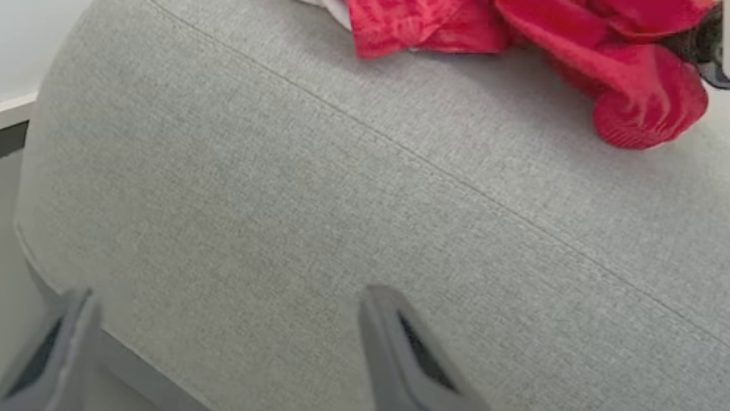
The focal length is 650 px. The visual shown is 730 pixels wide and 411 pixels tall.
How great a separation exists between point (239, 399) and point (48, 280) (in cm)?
16.5

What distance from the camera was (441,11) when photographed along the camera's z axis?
0.367 metres

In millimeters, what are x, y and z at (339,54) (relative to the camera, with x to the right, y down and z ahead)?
(-15, -83, 369)

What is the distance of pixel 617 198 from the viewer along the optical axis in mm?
361

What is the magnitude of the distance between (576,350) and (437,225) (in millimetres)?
87

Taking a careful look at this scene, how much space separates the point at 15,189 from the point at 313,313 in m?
0.445

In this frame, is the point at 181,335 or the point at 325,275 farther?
the point at 181,335

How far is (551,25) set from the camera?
374 millimetres

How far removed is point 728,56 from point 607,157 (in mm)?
69

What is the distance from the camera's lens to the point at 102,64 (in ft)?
1.201

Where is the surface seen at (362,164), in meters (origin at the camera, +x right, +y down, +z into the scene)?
(-0.002, -0.021, 0.344)

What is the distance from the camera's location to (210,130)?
349mm

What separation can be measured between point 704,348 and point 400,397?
0.290 meters

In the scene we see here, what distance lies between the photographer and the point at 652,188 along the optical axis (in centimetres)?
37.6

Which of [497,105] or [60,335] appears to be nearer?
[60,335]

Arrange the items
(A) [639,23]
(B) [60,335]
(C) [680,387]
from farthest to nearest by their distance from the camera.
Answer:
1. (A) [639,23]
2. (C) [680,387]
3. (B) [60,335]

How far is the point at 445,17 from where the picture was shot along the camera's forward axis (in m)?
0.375

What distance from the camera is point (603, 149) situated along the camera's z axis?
385 mm

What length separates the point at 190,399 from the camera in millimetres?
417

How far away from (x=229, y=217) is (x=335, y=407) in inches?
4.93

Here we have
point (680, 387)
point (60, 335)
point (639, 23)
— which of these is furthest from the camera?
point (639, 23)

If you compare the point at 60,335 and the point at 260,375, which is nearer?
the point at 60,335

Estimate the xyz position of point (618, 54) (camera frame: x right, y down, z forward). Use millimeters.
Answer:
(126, -76, 370)
